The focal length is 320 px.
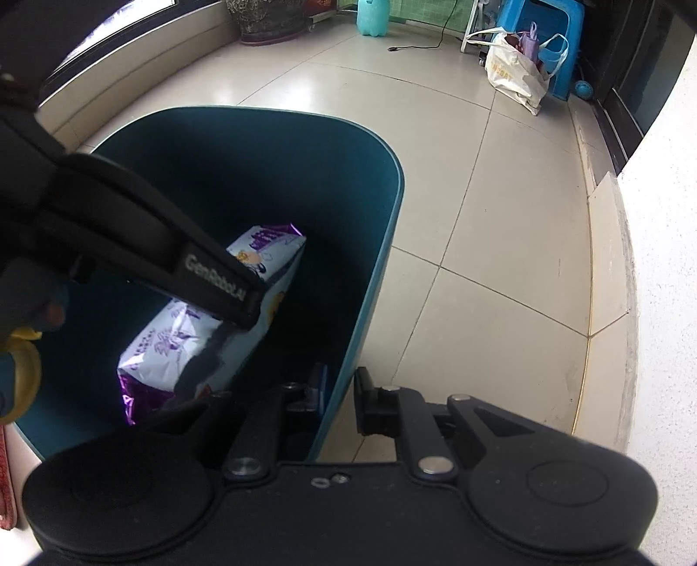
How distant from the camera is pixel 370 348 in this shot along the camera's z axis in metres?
0.368

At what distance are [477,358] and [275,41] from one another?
1.183 m

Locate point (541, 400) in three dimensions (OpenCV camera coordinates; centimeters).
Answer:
(24.3, 13.4, 33.2)

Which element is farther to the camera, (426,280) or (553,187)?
(553,187)

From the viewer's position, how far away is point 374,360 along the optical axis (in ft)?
1.181

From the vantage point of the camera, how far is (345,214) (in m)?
0.180

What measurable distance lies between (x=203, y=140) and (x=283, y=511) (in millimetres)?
203

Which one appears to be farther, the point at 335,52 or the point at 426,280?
the point at 335,52

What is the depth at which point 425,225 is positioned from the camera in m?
0.461

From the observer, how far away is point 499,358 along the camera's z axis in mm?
362

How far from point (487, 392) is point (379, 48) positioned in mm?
1073

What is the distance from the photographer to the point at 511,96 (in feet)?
2.295

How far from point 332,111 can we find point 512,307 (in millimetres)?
539

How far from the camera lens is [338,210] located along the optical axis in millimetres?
181

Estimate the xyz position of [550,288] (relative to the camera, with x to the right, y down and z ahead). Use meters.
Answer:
(0.304, -0.009, 0.410)

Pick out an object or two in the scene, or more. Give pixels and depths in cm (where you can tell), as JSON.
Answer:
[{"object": "plant pot", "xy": [265, 17]}, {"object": "bin", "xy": [384, 243]}, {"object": "blue stool", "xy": [540, 26]}, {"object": "white plastic bag", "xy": [514, 73], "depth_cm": 62.5}]

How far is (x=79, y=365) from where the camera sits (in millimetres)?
157

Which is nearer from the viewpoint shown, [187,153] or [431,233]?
[187,153]
